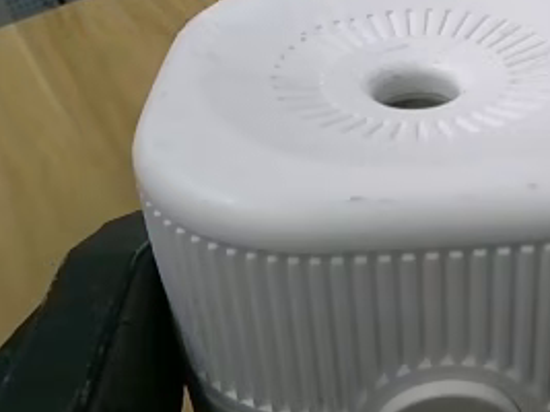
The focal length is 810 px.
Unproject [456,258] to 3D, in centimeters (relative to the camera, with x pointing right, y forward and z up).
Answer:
(1.4, 6.2, -0.4)

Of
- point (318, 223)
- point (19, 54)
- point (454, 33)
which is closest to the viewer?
point (318, 223)

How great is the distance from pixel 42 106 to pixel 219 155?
0.50m

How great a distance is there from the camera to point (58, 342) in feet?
0.24

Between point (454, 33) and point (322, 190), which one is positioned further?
point (454, 33)

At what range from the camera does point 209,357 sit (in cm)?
7.6

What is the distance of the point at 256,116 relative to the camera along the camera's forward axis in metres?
0.07

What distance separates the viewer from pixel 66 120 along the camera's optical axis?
527 millimetres

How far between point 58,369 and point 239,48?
0.04m

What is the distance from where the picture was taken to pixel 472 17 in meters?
0.09

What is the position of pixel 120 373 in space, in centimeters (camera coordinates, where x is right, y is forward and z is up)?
(-1.3, 7.3, -1.4)

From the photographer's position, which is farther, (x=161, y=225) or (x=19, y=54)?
(x=19, y=54)

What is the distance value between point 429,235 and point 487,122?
1.4 centimetres

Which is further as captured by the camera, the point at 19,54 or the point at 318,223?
the point at 19,54

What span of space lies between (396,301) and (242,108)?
0.079 feet

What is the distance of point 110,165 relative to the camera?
490 millimetres

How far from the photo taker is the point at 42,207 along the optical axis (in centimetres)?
47.4

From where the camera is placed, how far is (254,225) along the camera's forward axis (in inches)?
2.54

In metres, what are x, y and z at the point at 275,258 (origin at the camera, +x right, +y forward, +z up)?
(0.000, 0.065, -0.004)

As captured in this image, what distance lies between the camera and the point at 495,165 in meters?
0.06

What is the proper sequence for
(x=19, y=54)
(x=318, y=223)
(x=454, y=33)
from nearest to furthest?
(x=318, y=223) → (x=454, y=33) → (x=19, y=54)

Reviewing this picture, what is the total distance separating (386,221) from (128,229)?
0.118 feet
